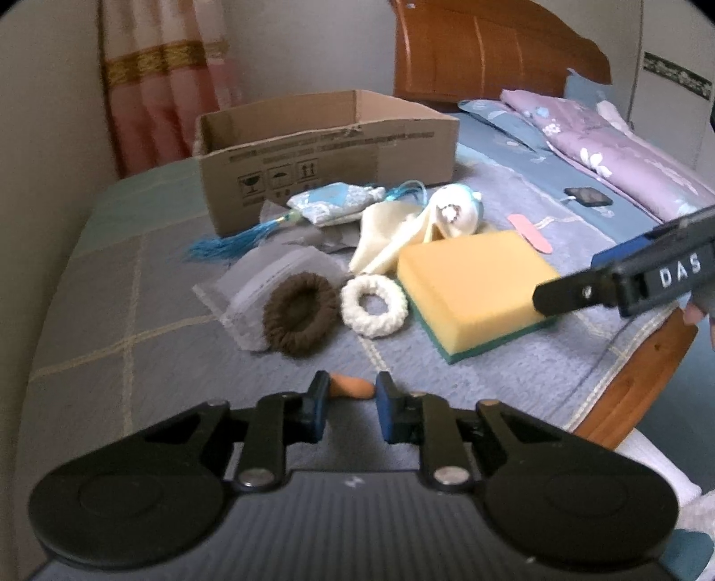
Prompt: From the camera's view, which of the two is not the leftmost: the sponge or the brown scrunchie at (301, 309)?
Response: The sponge

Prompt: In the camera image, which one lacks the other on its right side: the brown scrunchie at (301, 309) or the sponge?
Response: The sponge

